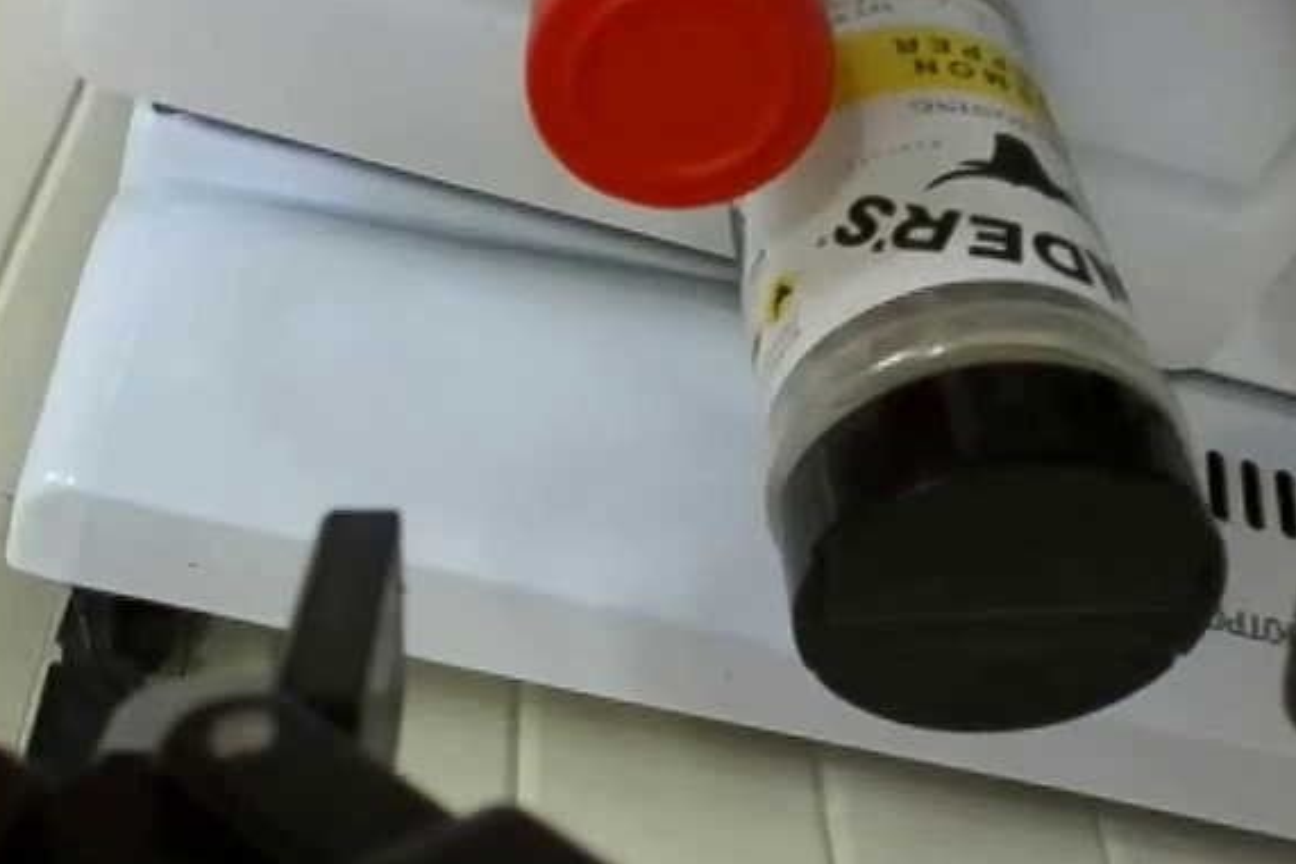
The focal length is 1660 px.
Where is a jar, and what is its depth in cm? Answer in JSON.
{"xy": [983, 500], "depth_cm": 23.8}
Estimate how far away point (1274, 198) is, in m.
0.38
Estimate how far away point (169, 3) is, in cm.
35.6
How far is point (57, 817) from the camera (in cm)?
11.3
